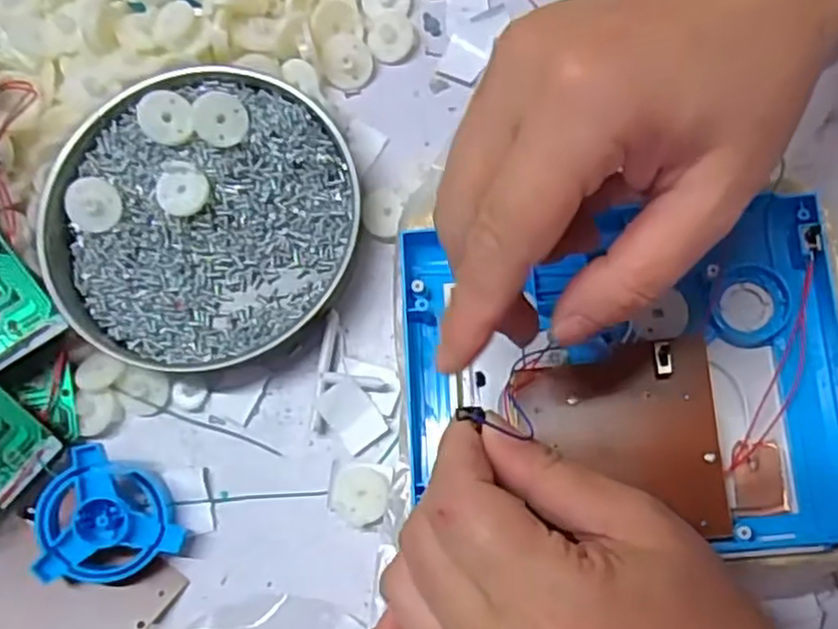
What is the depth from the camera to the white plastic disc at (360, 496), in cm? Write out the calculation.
Edge pixels: (360, 464), (360, 528)
Physical size across the view ~ 2.7 cm
Apparent size = 528 - 464 = 64 px
Focal length ~ 720 px
Depth = focal length * physical size / apparent size = 720 * 2.7 / 64 = 30.4 cm
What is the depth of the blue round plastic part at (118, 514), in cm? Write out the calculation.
Edge pixels: (34, 529), (185, 529)
Physical size across the view ~ 6.2 cm
Apparent size = 185 - 34 = 151 px
Depth = focal length * physical size / apparent size = 720 * 6.2 / 151 = 29.6 cm
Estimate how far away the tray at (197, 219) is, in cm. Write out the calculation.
Edge pixels: (35, 221), (361, 221)
Physical size across the view ~ 14.5 cm
Apparent size = 361 - 35 = 326 px
Depth = focal length * physical size / apparent size = 720 * 14.5 / 326 = 32.0 cm
